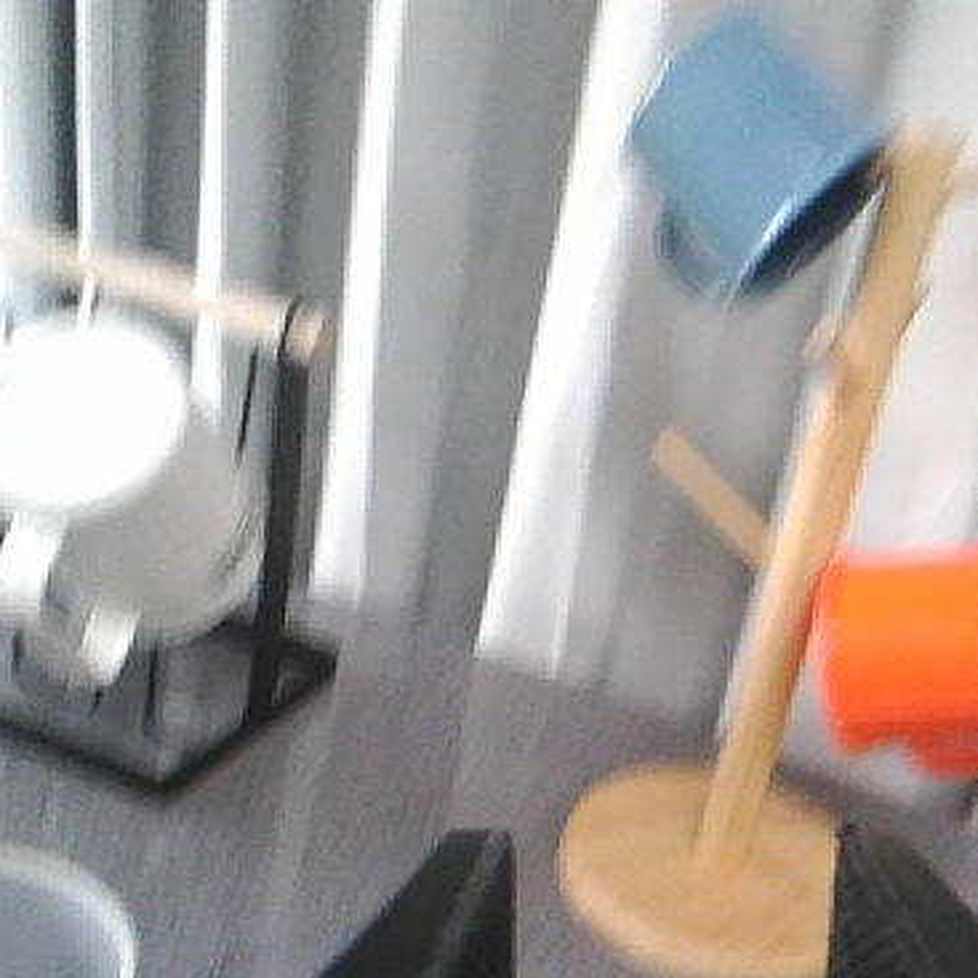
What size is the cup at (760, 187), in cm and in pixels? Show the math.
Actual size ≈ 8.0 cm
Opposite edges: (652, 86), (824, 246)
Apparent size = √((824 − 652)² + (246 − 86)²) = 235 px
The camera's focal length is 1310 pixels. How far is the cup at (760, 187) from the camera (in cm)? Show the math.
Distance from the camera = focal length × actual size / apparent size = 1310 × 8.0 / 235 = 44.6 cm
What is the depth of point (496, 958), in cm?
9.8
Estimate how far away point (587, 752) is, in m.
0.621
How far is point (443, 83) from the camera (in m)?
0.609
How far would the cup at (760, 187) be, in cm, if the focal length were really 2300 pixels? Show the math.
Distance from the camera = focal length × actual size / apparent size = 2300 × 8.0 / 235 = 78.3 cm
